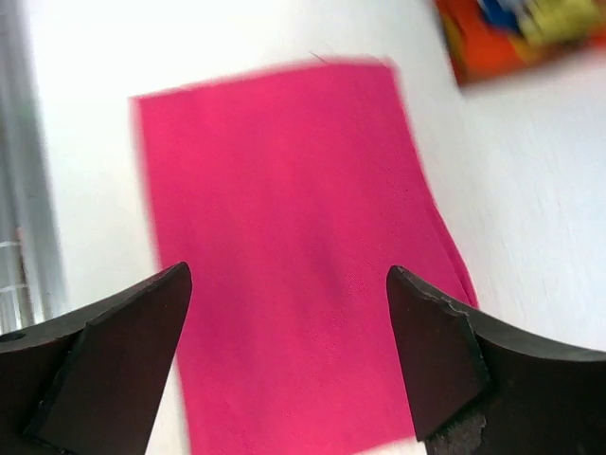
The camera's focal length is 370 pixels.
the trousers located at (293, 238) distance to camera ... 32.1cm
